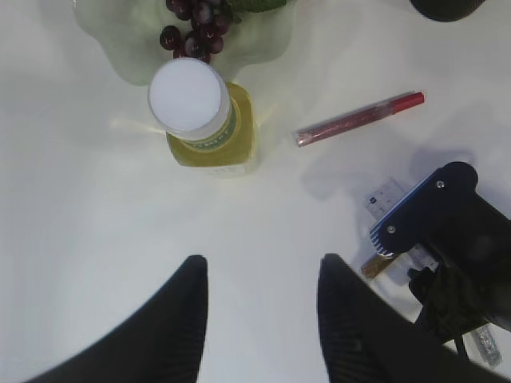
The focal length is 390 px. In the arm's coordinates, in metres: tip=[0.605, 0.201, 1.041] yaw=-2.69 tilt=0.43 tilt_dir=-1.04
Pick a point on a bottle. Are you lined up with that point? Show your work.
Bottle: at (203, 112)
Where the gripper would land: (268, 226)
Offset right in the image ≈ -0.032 m
Offset up in the image ≈ 0.070 m
Image right, in the arm's axes = (cos(yaw), sin(yaw)) = (cos(-2.69), sin(-2.69)) = (-0.900, -0.436)
Image up, in the arm's axes = (-sin(yaw), cos(yaw)) = (0.436, -0.900)
Move = offset right · image right + offset up · image up = -0.032 · (-0.900, -0.436) + 0.070 · (0.436, -0.900) = (0.059, -0.049) m
New position = tip + move = (0.605, 0.201) + (0.059, -0.049) = (0.664, 0.152) m
Length of the move = √(0.059² + (-0.049)²) = 0.077 m
Lined up (within 0.02 m)? 0.077 ≥ 0.02, so no
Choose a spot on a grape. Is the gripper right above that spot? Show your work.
Grape: at (171, 36)
Where the gripper would land: (268, 226)
Offset right in the image ≈ -0.095 m
Offset up in the image ≈ 0.183 m
Image right, in the arm's axes = (cos(yaw), sin(yaw)) = (cos(-2.69), sin(-2.69)) = (-0.900, -0.436)
Image up, in the arm's axes = (-sin(yaw), cos(yaw)) = (0.436, -0.900)
Move = offset right · image right + offset up · image up = -0.095 · (-0.900, -0.436) + 0.183 · (0.436, -0.900) = (0.165, -0.123) m
New position = tip + move = (0.605, 0.201) + (0.165, -0.123) = (0.770, 0.078) m
Length of the move = √(0.165² + (-0.123)²) = 0.206 m
Lined up (within 0.02 m)? 0.206 ≥ 0.02, so no
